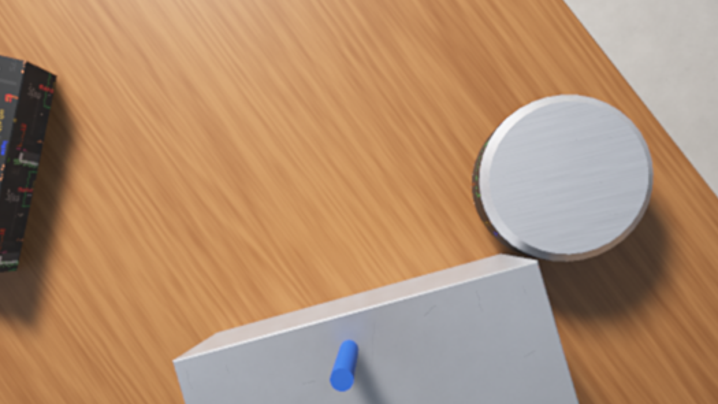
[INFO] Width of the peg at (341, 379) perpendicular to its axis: 1 cm
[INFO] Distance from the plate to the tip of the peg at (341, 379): 6 cm
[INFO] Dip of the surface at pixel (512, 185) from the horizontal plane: 0 degrees
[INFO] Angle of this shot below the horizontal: 87 degrees
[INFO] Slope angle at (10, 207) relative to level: 90 degrees
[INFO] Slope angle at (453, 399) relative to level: 0 degrees
